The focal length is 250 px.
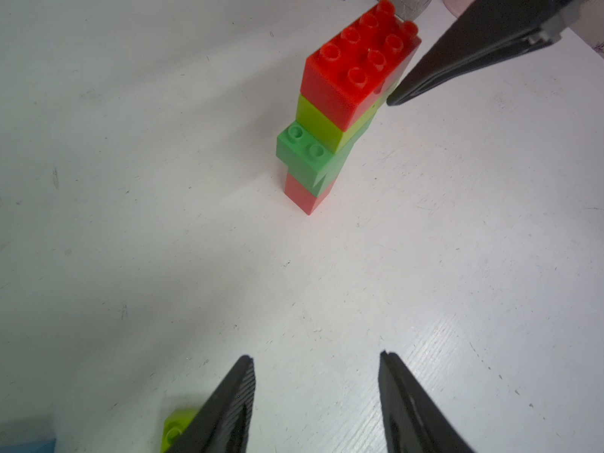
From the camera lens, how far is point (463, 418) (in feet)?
0.665

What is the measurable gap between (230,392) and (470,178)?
0.311 m

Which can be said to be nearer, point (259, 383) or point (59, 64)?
point (259, 383)

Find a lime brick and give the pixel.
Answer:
[176, 426]

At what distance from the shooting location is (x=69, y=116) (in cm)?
23.7

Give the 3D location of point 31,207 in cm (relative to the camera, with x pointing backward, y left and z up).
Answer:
(-21.1, 20.6, 1.4)

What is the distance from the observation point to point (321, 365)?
202mm

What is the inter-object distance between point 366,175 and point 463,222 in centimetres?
11.5

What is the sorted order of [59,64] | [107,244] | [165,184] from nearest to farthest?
[107,244] < [165,184] < [59,64]

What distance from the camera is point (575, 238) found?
274 millimetres

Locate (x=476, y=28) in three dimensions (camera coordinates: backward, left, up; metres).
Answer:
(-0.101, -0.074, 0.079)

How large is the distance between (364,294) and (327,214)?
0.076m

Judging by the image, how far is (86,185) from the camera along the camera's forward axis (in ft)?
0.724

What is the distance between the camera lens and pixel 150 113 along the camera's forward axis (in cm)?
24.8

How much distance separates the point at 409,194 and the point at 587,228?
23.6 centimetres

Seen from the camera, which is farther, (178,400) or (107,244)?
(107,244)

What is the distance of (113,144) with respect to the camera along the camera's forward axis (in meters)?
0.234

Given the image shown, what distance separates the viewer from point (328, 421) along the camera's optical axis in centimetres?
19.1
